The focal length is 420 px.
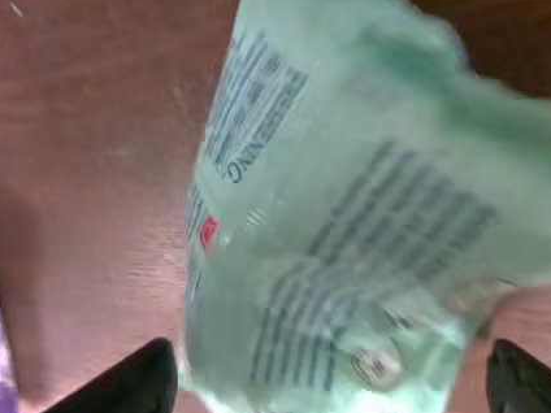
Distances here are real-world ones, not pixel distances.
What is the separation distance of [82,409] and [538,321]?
93 mm

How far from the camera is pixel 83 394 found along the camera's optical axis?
72 mm

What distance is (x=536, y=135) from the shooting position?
0.229 ft

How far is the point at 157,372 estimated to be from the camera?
0.295 ft

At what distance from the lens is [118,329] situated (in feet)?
0.625

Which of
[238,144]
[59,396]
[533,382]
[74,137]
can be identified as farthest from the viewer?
[59,396]

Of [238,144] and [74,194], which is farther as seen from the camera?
[74,194]

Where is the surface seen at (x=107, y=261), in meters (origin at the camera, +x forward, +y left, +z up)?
(0.172, 0.064, -0.021)

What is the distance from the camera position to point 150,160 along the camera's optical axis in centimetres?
13.5

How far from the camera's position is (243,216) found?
92 mm

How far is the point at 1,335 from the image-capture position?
9.56 inches

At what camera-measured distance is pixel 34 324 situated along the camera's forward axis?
0.760 ft

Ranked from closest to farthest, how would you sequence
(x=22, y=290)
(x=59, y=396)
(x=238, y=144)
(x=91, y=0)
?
1. (x=238, y=144)
2. (x=91, y=0)
3. (x=22, y=290)
4. (x=59, y=396)

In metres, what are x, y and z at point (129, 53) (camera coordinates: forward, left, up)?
(0.121, 0.040, 0.042)

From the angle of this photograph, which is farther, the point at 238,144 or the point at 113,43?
the point at 113,43

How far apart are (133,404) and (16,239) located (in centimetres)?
15.2

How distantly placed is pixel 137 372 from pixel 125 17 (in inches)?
3.52

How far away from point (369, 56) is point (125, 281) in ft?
0.446

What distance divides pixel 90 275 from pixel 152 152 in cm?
7.7

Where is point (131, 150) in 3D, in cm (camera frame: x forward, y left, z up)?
(13.7, 4.4, 1.8)

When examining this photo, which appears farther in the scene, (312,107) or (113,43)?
(113,43)

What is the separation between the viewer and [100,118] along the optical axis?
139 mm
